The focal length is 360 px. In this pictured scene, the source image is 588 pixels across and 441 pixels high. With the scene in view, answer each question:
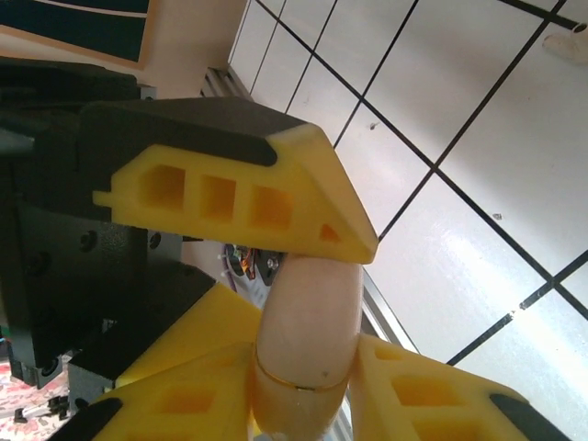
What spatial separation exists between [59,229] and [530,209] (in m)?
0.216

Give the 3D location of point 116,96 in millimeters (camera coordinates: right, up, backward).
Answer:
(-51, 37, -103)

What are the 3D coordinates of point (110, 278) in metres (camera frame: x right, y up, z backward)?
(-0.059, -0.018, -0.116)

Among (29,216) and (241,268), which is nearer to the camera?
(29,216)

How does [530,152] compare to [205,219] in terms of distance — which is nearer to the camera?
[205,219]

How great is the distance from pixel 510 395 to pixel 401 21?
0.287 m

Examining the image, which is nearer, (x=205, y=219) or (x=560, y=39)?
(x=205, y=219)

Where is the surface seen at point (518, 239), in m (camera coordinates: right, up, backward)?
(0.126, -0.008, -0.201)

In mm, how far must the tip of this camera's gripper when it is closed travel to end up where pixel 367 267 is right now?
212

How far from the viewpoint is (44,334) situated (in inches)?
3.86

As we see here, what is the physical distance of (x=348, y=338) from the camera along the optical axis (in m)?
0.081

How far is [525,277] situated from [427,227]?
0.069 m

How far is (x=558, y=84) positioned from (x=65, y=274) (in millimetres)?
237

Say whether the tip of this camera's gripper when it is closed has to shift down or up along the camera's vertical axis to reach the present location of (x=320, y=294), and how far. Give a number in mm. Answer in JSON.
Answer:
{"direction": "up", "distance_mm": 19}

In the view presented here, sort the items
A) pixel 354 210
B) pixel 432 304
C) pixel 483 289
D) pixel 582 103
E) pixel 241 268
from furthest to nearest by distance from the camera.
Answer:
1. pixel 241 268
2. pixel 432 304
3. pixel 483 289
4. pixel 582 103
5. pixel 354 210

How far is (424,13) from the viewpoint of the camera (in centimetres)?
25.9

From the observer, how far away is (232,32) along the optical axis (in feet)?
1.941

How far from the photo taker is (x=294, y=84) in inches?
15.65

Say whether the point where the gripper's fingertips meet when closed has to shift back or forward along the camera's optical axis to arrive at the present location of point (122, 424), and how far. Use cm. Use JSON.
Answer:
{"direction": "back", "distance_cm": 3.7}

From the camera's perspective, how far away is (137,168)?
7.3cm

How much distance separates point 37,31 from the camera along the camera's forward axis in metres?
0.501

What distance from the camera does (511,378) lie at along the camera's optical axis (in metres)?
0.201

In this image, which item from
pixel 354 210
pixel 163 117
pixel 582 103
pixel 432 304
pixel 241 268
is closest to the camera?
pixel 163 117

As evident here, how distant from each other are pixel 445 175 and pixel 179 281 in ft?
0.607

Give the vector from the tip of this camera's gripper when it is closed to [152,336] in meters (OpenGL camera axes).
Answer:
(-0.046, 0.000, -0.019)

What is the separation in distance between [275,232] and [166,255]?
0.239ft

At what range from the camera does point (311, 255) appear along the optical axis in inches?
3.40
